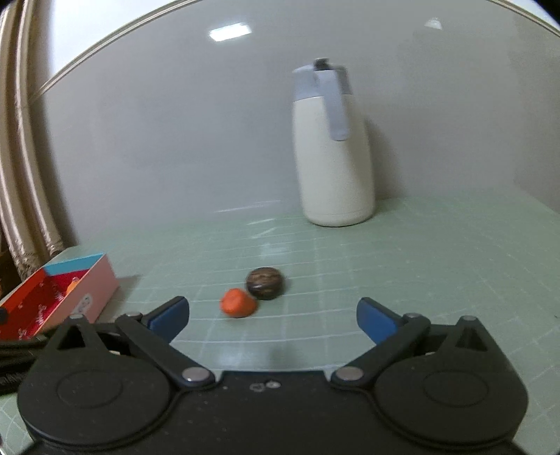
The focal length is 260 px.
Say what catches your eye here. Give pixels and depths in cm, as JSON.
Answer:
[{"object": "small orange mandarin", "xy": [238, 303], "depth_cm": 24.3}, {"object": "grey wall", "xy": [175, 123], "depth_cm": 49.9}, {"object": "pale green gridded table mat", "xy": [420, 273], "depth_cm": 25.3}, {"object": "blue end wall", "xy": [75, 263], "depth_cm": 32.9}, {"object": "dark brown round mottled fruit", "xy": [264, 282], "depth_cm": 26.5}]

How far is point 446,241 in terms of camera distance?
29.9cm

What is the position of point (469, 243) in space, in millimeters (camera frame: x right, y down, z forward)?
(265, 7, 280)

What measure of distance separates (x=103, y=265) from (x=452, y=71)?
73.8 cm

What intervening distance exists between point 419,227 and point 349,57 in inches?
13.67

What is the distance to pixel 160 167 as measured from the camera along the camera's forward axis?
54.2 cm

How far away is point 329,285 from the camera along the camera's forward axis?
27.4 cm

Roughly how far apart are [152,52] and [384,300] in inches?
25.53

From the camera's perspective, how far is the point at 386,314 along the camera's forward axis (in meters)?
0.10

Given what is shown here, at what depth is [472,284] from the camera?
0.21 metres

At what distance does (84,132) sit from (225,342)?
67.7cm

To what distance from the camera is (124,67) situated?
0.45 meters

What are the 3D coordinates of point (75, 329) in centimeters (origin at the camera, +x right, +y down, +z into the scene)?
(-7.1, 3.3, 7.0)

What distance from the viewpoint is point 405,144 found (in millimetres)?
454

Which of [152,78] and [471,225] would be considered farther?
[152,78]

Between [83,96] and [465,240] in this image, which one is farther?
[83,96]

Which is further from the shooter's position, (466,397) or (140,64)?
(140,64)

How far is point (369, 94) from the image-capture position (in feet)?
1.40
